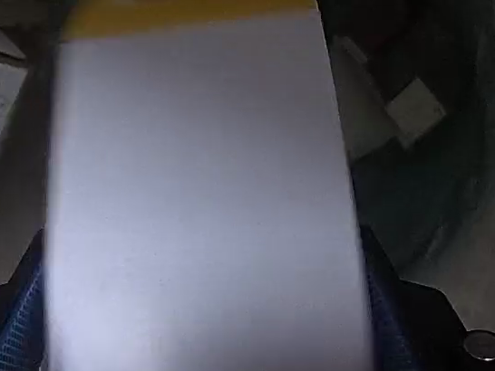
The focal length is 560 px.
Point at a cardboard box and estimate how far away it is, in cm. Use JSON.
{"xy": [210, 336], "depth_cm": 9.3}
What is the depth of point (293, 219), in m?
0.100
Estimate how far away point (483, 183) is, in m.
0.186
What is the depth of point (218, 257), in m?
0.100
